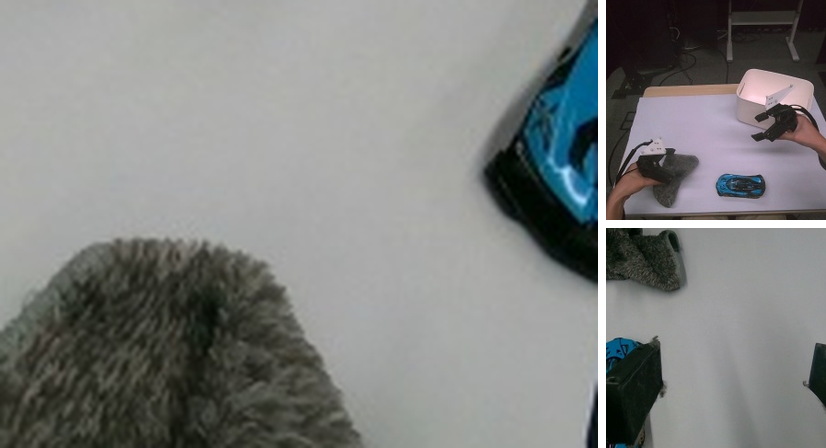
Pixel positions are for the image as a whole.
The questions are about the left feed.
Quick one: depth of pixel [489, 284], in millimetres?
213mm.
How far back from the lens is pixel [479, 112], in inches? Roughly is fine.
10in.
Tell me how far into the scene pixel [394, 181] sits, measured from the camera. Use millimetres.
228mm.
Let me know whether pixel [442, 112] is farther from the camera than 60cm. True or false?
False.
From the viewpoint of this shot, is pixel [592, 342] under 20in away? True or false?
True.
